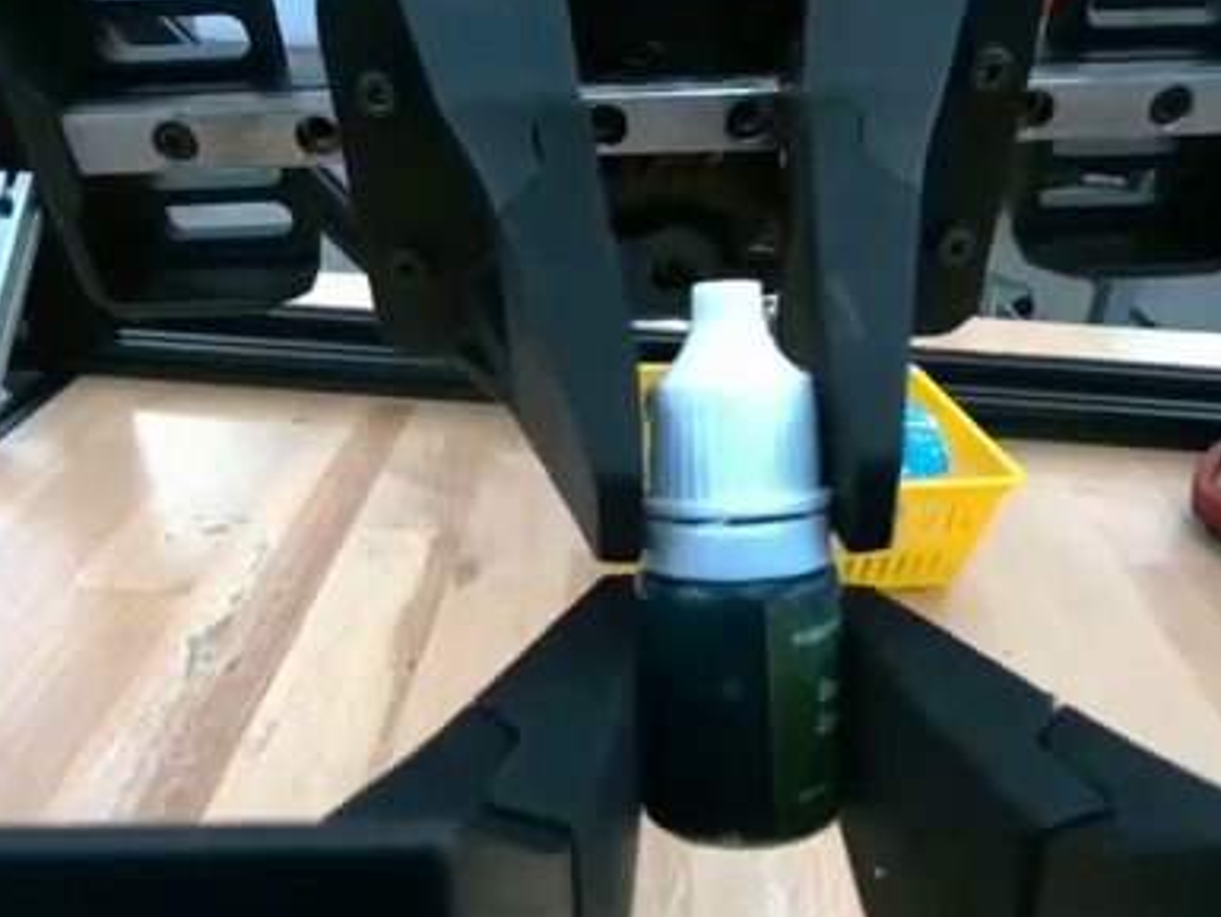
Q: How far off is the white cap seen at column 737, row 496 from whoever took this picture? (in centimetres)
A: Approximately 8.7 cm
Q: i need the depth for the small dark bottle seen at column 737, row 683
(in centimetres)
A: Approximately 8.7 cm
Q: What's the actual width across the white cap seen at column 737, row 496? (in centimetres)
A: Approximately 1.4 cm
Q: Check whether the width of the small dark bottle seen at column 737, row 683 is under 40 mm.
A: Yes
